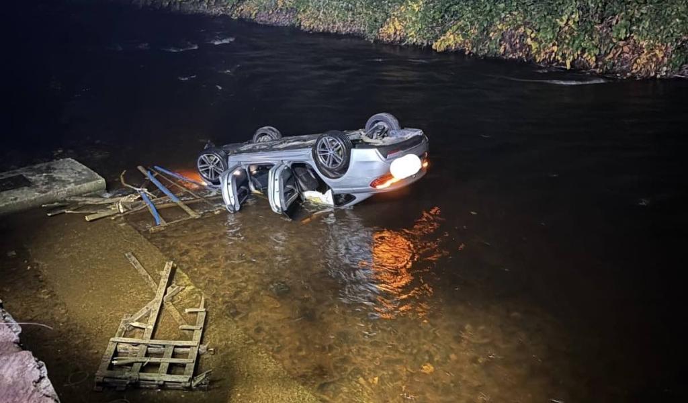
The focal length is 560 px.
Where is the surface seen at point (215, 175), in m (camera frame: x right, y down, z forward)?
(-2.12, -0.43, 9.22)

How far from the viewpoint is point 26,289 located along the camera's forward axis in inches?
256

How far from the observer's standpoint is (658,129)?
11.5 metres

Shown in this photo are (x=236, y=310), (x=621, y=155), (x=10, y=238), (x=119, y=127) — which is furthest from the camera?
(x=119, y=127)

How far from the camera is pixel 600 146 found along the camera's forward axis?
35.4 ft

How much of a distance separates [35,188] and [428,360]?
6873 mm

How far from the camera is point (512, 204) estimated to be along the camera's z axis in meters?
8.65

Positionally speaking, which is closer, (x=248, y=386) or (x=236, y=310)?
(x=248, y=386)

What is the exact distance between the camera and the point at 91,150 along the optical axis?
37.1 feet

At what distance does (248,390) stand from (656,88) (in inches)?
542

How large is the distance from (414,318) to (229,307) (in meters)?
2.02

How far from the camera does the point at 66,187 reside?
8.92 meters

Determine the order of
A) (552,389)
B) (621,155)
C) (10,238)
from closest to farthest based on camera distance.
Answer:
(552,389) → (10,238) → (621,155)

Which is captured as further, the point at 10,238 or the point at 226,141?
the point at 226,141

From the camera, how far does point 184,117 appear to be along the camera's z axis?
13430 millimetres

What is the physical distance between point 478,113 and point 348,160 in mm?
6299

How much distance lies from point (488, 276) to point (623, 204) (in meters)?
3.22

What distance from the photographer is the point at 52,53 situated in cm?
2119

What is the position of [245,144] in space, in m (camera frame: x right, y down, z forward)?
(-1.62, -0.93, 9.22)

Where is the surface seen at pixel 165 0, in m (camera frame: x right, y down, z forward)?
(-10.48, -11.82, 32.94)

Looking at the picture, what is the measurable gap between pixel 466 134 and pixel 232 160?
5.23 m

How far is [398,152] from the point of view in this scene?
7578mm

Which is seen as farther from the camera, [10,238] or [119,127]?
[119,127]
